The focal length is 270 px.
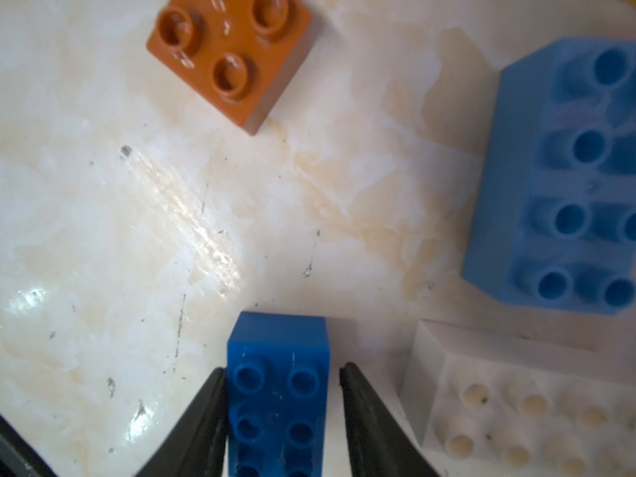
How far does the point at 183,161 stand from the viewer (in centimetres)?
8.7

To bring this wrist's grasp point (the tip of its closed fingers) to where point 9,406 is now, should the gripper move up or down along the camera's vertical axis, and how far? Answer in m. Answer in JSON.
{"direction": "down", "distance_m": 0.019}

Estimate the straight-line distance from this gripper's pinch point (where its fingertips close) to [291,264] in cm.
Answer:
4.0

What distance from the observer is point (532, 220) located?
77 millimetres

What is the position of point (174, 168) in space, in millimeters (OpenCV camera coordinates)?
(-50, -23, 87)

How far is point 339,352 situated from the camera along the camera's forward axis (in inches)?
4.04

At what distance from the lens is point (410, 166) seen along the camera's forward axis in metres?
0.092

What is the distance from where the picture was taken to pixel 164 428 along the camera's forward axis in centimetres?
10.5

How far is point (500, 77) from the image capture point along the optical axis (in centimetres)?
8.9

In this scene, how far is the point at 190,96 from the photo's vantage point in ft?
0.275

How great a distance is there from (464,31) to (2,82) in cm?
15.4

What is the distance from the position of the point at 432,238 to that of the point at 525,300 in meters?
0.028

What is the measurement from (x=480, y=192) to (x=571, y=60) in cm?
3.5

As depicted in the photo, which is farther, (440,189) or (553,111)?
(440,189)

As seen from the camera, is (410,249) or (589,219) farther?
(410,249)

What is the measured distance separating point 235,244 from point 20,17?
0.327 ft

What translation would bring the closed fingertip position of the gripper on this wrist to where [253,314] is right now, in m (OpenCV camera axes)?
(-0.013, -0.023, 0.000)

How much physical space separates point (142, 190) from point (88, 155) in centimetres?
2.2

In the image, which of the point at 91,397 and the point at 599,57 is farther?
the point at 91,397

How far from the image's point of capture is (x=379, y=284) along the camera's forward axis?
9.9 cm

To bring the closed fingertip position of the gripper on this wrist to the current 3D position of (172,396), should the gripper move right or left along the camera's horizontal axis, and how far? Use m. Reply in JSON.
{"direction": "left", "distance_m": 0.048}

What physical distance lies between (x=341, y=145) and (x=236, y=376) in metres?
0.076

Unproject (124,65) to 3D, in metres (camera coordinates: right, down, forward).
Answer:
(-0.065, -0.054, 0.080)

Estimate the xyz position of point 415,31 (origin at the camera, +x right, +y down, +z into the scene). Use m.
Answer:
(0.030, -0.060, 0.085)

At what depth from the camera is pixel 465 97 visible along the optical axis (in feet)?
0.294
